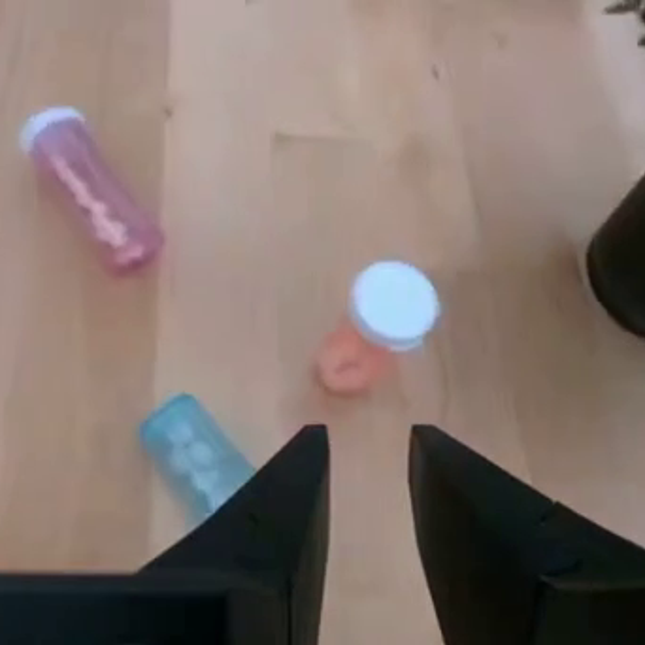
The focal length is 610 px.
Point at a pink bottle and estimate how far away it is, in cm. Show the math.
Location: (55, 138)
Opposite edges: (39, 114), (143, 265)
Size in pixels = √((143 - 39)² + (265 - 114)²) = 183 px
Actual size ≈ 6.5 cm
Distance from the camera = focal length · actual size / size in pixels = 610 · 6.5 / 183 = 21.7 cm
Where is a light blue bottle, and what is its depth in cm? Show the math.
Location: (206, 470)
Opposite edges: (164, 478), (221, 431)
Size in pixels = √((221 - 164)² + (478 - 431)²) = 74 px
Actual size ≈ 2.3 cm
Distance from the camera = focal length · actual size / size in pixels = 610 · 2.3 / 74 = 19.0 cm
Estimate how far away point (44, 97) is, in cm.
25.6
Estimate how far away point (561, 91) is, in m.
0.325
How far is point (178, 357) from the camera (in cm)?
22.3
